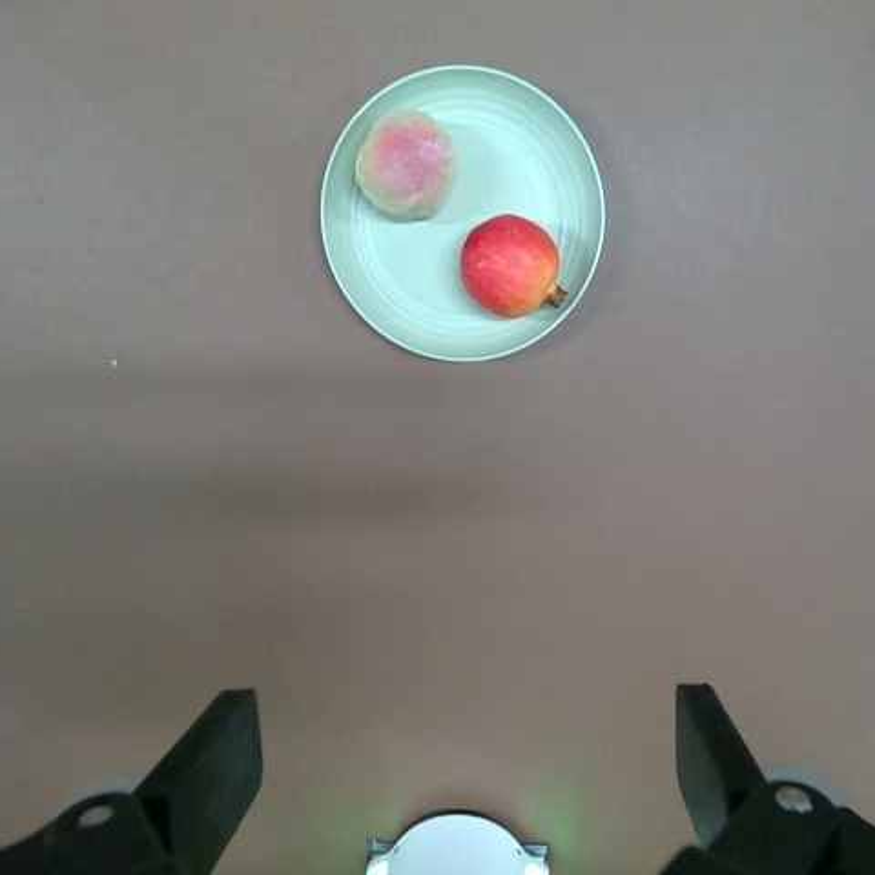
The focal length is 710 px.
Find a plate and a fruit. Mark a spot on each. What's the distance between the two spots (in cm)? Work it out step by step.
Plate: pixel (524, 163), depth ≈ 56.6 cm
Fruit: pixel (507, 254), depth ≈ 51.6 cm
Gap in the image plane ≈ 8.8 cm
Depth gap = 56.6 - 51.6 = 5.0 cm
Distance = √(gap in the image plane² + depth gap²) = √(8.8² + 5.0²) = 10.1 cm
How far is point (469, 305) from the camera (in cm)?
58.9
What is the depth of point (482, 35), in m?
0.548
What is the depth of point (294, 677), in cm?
66.9
